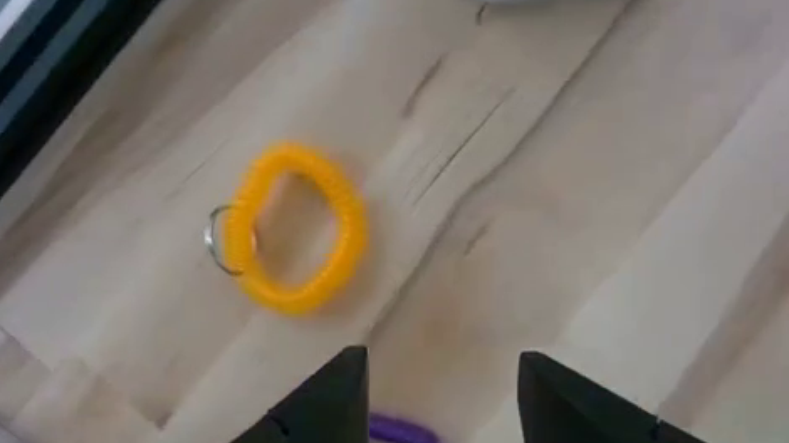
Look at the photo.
1. Test item: indicate whether the orange keychain at [292, 229] is located left or right of the gripper. Tell me briefly.
Pretty sure it's left.
2. Measured only along the gripper's pointing direction, how far away from the fingertips is the orange keychain at [292, 229]? Tell me briefly.
Approximately 9 cm.
